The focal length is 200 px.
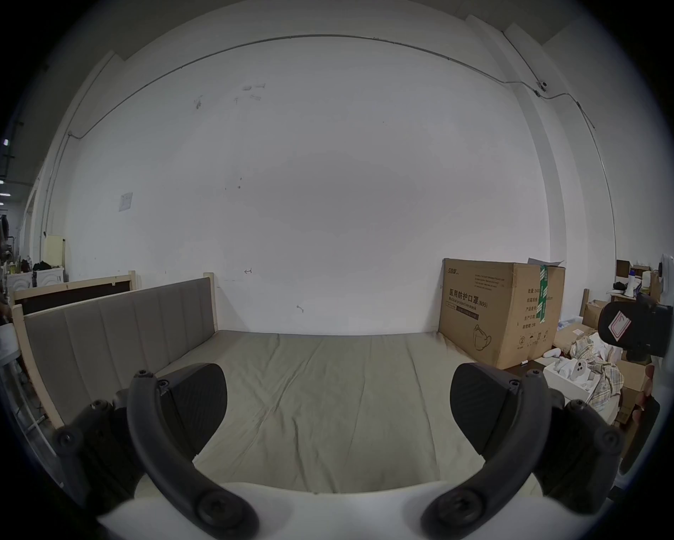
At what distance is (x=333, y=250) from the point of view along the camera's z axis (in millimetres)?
1195

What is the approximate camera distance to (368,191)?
1181 mm

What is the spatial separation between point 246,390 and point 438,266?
4.132 feet

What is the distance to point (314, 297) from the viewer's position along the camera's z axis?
3.959 feet

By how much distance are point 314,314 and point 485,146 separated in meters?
1.886

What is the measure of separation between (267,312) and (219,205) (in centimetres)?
77.0

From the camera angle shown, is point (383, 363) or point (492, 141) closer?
point (383, 363)

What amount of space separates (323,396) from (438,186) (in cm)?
137.4

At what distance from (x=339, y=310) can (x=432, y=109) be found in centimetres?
168.4

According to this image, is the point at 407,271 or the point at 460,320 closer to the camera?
the point at 460,320

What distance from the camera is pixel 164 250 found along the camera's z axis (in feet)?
3.722

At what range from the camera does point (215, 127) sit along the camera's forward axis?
3.567 ft

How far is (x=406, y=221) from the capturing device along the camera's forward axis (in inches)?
47.29

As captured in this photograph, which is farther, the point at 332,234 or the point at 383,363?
the point at 332,234

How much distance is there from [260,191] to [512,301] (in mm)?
1457

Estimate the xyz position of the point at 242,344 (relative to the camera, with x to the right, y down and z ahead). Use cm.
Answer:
(-51.9, 40.9, 98.6)

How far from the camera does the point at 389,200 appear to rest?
46.81 inches

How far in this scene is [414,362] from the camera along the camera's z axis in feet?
2.755

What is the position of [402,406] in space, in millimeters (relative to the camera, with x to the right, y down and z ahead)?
(215, 449, 543)

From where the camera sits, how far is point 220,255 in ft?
3.812

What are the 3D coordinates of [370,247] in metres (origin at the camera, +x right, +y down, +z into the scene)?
(0.203, -0.133, 1.204)
